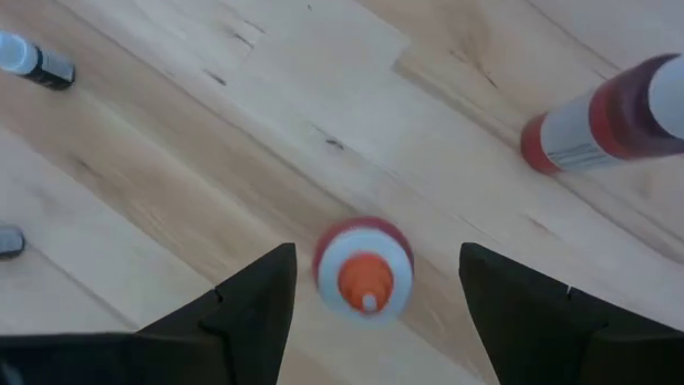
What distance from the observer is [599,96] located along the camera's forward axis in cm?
13.5

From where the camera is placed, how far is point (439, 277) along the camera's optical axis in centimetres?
19.4

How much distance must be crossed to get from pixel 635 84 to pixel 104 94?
25.1 cm

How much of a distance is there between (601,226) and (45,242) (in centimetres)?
30.9

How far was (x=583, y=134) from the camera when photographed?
0.143 m

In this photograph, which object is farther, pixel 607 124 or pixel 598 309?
pixel 607 124

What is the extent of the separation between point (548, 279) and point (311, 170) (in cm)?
13.9

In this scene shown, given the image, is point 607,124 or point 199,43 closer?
point 607,124

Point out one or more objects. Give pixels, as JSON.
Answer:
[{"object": "upright red bottle", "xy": [365, 269]}]

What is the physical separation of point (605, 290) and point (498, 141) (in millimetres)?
99

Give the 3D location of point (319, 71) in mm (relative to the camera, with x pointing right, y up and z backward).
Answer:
(-13, 68, -202)

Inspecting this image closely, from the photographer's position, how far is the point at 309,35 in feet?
0.666

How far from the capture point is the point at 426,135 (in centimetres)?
19.8

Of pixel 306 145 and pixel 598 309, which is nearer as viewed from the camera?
pixel 598 309

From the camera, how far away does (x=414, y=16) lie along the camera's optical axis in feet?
0.660

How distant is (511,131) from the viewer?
0.644 ft

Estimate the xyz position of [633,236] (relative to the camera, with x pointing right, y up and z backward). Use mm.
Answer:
(158, -24, -192)

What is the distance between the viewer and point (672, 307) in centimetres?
19.0
